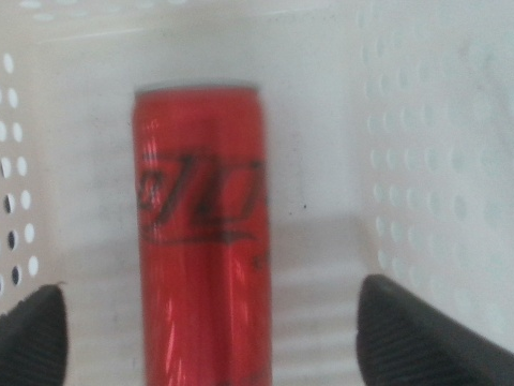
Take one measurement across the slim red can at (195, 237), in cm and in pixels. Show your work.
Physical span ≈ 5.2 cm
Edge pixels: (139, 241), (269, 234)
Span in the image = √((269 - 139)² + (241 - 234)²) = 130 px
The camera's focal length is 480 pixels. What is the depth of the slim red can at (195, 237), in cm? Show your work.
Distance = focal length · physical span / span in the image = 480 · 5.2 / 130 = 19.2 cm
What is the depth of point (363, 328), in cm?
11.4
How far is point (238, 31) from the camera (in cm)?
21.6
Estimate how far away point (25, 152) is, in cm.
21.3
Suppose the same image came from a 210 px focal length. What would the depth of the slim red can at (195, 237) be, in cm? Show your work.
Distance = focal length · physical span / span in the image = 210 · 5.2 / 130 = 8.4 cm
